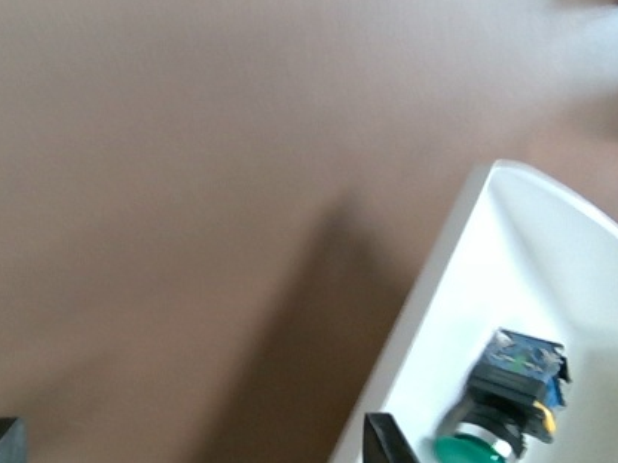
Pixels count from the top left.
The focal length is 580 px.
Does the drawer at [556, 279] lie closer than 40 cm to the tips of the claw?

yes

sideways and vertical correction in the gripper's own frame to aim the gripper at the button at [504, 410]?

15.3 cm right and 5.5 cm down

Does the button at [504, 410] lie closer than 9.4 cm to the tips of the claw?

no

